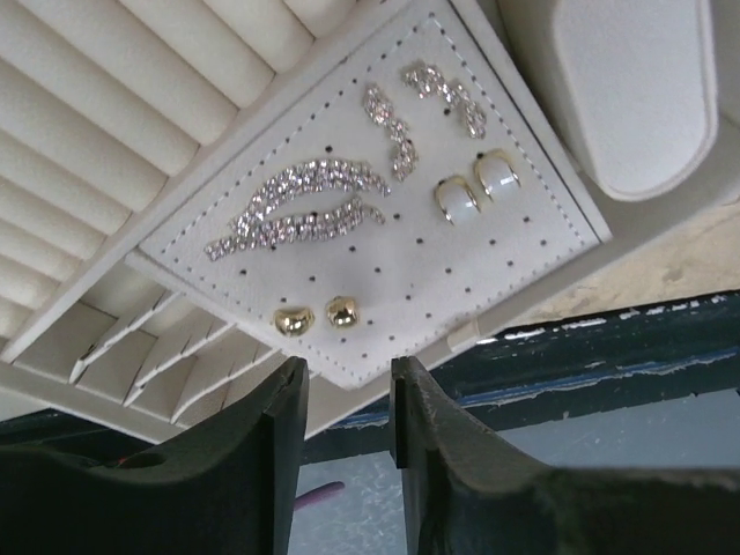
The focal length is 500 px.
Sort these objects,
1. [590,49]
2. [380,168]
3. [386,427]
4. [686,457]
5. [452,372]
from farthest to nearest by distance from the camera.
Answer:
[686,457], [386,427], [452,372], [380,168], [590,49]

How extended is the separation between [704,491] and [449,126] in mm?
107

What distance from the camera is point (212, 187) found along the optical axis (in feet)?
0.424

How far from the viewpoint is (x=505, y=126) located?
0.414ft

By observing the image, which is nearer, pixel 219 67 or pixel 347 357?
pixel 219 67

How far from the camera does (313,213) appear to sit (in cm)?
13.7

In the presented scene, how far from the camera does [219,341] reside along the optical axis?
18.8 cm

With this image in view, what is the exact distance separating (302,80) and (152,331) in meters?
0.132

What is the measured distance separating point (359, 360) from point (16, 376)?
0.111m

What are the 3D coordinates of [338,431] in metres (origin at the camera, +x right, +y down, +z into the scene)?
(-0.022, 0.109, 0.351)

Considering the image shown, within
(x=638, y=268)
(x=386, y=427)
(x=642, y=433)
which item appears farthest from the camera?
(x=642, y=433)

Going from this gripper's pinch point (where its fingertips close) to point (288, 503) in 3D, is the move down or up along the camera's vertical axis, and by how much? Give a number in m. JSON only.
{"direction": "down", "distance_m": 0.024}

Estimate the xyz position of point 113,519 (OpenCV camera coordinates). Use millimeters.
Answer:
(-23, 21, 44)

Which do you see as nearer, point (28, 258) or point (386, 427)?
point (28, 258)

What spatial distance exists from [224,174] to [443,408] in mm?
79

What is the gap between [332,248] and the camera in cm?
14.6

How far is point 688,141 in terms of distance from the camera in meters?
0.125

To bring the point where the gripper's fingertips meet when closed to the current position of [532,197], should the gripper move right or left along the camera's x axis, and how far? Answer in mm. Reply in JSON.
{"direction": "right", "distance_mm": 51}

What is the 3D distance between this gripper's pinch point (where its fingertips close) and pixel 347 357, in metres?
0.033

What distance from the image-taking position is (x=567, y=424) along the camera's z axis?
390 mm

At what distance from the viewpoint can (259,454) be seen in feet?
0.270

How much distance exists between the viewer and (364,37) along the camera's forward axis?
0.106 metres

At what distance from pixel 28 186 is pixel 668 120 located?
16.3 cm

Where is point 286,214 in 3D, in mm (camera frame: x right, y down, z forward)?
(-23, -17, 137)

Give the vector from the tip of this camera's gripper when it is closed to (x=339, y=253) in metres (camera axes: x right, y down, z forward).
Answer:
(-0.005, -0.033, 0.000)

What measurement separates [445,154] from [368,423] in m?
0.257
